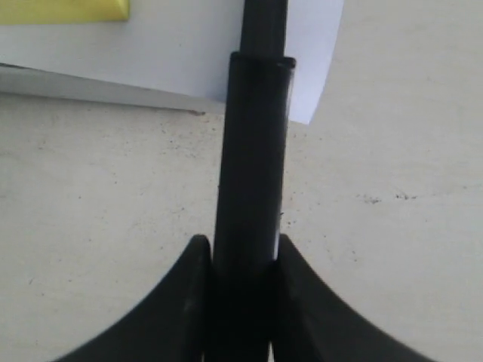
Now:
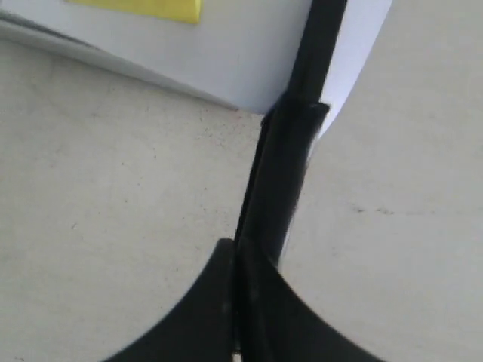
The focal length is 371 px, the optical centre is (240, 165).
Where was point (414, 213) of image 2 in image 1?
[440, 193]
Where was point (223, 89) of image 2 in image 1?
[170, 80]
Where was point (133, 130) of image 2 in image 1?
[86, 157]
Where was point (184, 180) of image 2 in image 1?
[155, 205]
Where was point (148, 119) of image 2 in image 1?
[102, 142]
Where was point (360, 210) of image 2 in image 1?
[373, 202]
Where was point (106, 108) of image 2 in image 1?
[52, 138]
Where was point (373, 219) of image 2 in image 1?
[392, 210]
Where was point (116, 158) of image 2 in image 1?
[72, 194]
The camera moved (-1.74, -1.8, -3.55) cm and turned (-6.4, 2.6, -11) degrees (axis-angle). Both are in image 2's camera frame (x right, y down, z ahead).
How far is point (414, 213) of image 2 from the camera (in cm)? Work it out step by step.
Same point in image 1: (440, 193)
Lens distortion: small
Corrected for the turn = (440, 193) rotated by (6.4, -2.6, 11) degrees = (413, 187)
Shift in y = 187 − 213 = -26 px
Pixels from centre = 187 − 165 = 22 px
Depth = (focal length × move down − pixels from centre × move ahead) / shift = (371 × (-1.8) − 22 × (-3.55)) / (-26) = (-667.8 − (-78.1)) / (-26) = -589.7 / (-26) = 22.7 cm
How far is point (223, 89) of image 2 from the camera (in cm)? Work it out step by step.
Same point in image 1: (170, 80)
Lens distortion: small
Corrected for the turn = (170, 80) rotated by (6.4, -2.6, 11) degrees = (172, 20)
Shift in y = 20 − 89 = -69 px
Pixels from centre = 20 − 165 = -145 px
Depth = (focal length × move down − pixels from centre × move ahead) / shift = (371 × (-1.8) − (-145) × (-3.55)) / (-69) = (-667.8 − 514.75) / (-69) = -1182.55 / (-69) = 17.1 cm
